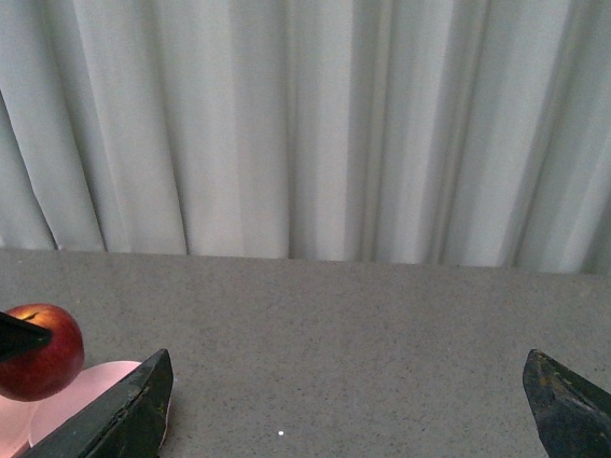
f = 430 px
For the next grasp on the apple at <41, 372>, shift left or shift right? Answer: left
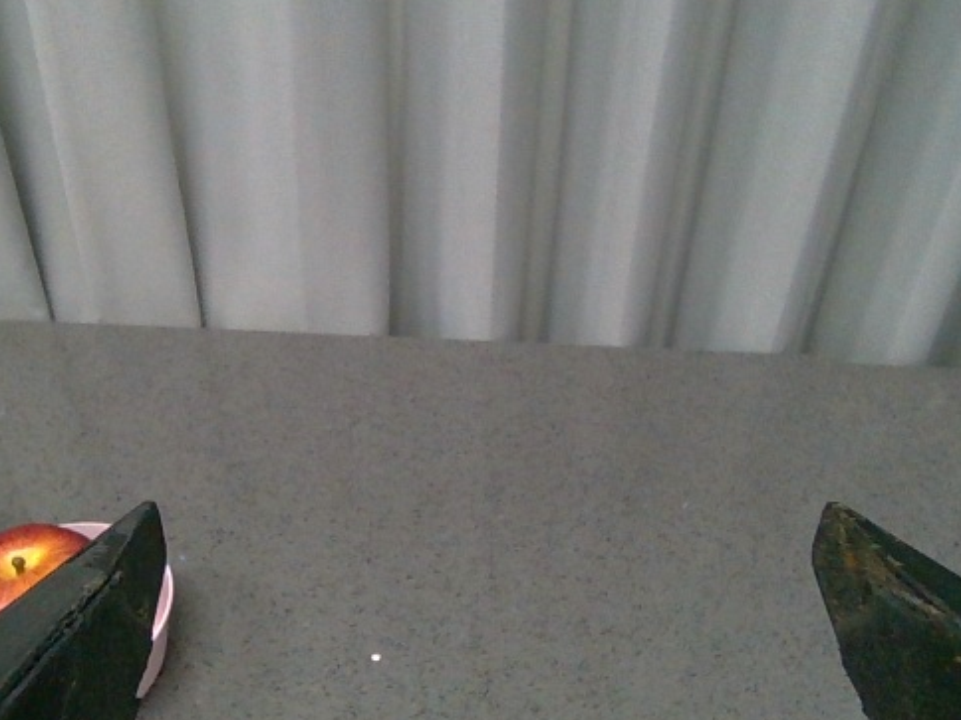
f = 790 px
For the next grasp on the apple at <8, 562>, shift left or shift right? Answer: left
